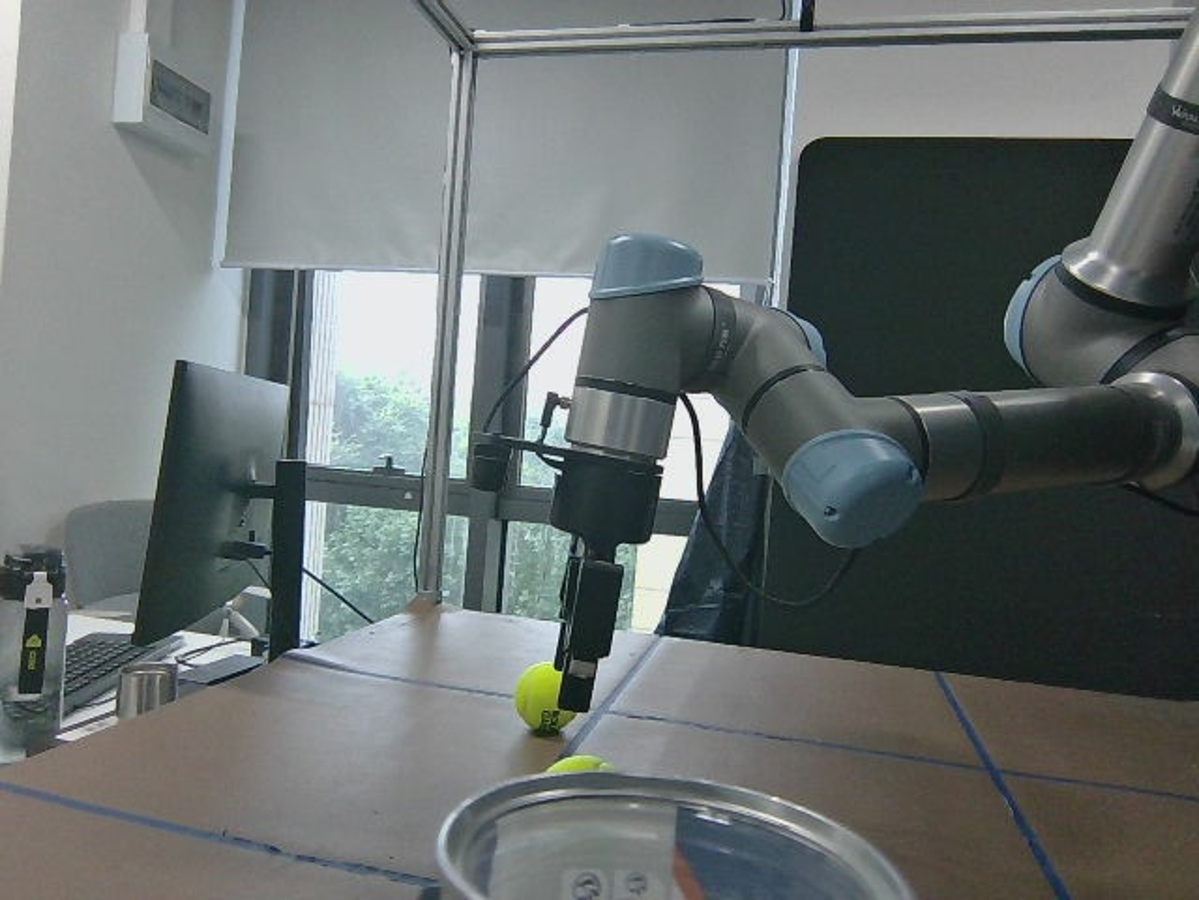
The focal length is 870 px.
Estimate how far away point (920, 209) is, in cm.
222.5
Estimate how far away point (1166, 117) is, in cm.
66.3
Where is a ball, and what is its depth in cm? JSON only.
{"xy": [538, 685], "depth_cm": 85.6}
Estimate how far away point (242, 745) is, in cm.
77.2
